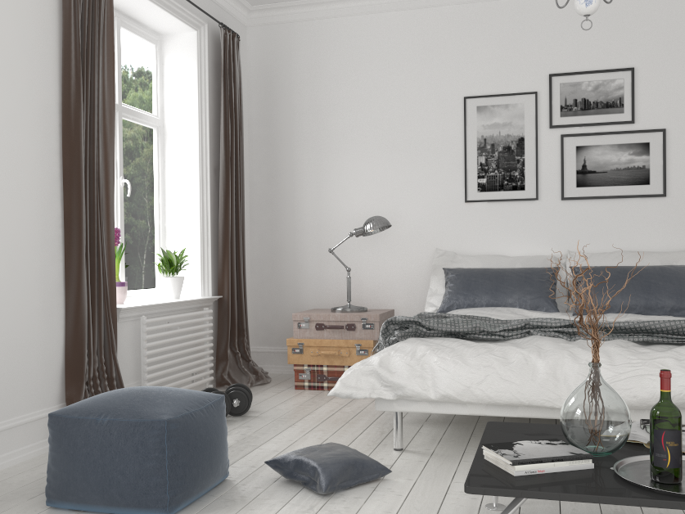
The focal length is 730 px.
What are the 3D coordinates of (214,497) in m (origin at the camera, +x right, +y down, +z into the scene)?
(-0.50, 0.95, 2.85)

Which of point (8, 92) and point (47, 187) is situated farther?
point (47, 187)

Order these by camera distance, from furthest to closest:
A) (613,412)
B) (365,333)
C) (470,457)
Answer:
1. (365,333)
2. (470,457)
3. (613,412)

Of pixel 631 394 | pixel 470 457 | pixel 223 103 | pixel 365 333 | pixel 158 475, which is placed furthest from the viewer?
pixel 223 103

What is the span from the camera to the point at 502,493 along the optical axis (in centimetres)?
192

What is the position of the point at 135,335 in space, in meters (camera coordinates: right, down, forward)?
(-1.25, 0.48, 4.39)

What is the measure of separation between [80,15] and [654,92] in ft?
12.7

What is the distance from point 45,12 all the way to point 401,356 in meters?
2.46

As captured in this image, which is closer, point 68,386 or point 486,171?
point 68,386

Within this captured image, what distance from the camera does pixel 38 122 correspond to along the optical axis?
359 centimetres

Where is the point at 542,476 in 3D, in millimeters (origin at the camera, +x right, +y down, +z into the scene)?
(560, 617, 2023)

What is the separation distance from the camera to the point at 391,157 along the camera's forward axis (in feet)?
18.9

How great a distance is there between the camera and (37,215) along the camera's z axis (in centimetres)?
357

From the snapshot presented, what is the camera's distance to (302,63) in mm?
5969

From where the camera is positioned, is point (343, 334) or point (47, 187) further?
point (343, 334)

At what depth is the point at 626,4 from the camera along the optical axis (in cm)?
530

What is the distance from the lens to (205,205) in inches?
210

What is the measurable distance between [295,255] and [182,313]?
1307mm

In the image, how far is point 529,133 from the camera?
5.47 metres

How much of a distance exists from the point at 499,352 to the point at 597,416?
1.18m

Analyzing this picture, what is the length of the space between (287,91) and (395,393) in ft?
11.1

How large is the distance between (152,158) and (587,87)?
3227 mm

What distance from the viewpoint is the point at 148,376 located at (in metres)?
4.32
